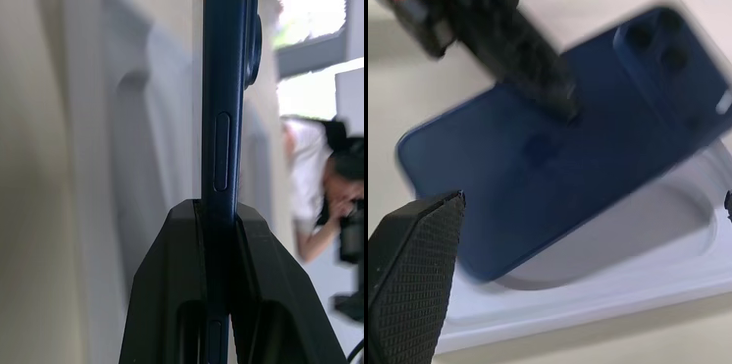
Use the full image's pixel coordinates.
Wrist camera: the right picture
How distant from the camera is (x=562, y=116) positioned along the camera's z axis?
170mm

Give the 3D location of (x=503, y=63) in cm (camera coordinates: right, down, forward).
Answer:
(-1.9, -5.0, 16.4)

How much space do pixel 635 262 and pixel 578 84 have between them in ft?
0.287

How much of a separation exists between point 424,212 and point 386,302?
2.2cm

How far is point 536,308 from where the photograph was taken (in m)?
0.172

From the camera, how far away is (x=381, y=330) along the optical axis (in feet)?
0.196

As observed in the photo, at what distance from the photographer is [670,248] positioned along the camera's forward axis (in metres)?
0.187

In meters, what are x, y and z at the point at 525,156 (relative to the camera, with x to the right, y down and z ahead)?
(-0.011, -0.011, 0.170)

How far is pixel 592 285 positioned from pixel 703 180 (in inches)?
3.48

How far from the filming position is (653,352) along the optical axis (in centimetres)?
15.8

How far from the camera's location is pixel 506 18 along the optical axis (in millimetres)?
163

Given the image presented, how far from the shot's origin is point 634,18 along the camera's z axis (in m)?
0.183

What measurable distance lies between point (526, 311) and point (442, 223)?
0.099 metres

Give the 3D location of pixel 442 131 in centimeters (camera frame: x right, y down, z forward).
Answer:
(-4.7, -2.2, 17.1)

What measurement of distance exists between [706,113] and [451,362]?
0.518 feet

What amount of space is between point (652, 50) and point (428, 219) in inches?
5.73

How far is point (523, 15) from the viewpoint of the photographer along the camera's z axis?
0.166 metres

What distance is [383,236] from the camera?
0.070m
